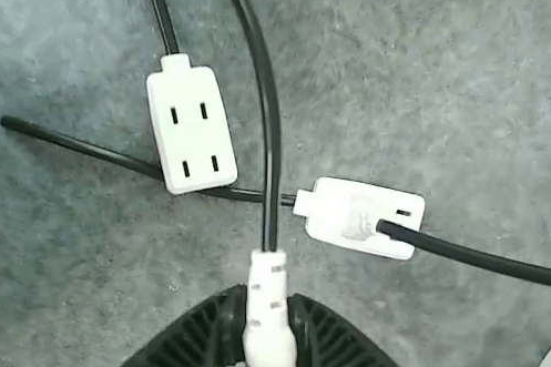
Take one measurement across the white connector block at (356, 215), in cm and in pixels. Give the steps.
Actual size ≈ 3.0 cm
Edges: (349, 249), (364, 183)
Size in the image = √((364 - 349)² + (249 - 183)²) = 68 px
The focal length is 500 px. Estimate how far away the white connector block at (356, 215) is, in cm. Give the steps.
Distance from the camera = focal length × actual size / size in the image = 500 × 3.0 / 68 = 22.1 cm
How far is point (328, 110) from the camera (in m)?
0.23
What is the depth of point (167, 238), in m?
0.23
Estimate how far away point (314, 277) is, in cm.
24.1
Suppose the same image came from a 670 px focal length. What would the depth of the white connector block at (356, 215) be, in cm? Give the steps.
Distance from the camera = focal length × actual size / size in the image = 670 × 3.0 / 68 = 29.6 cm
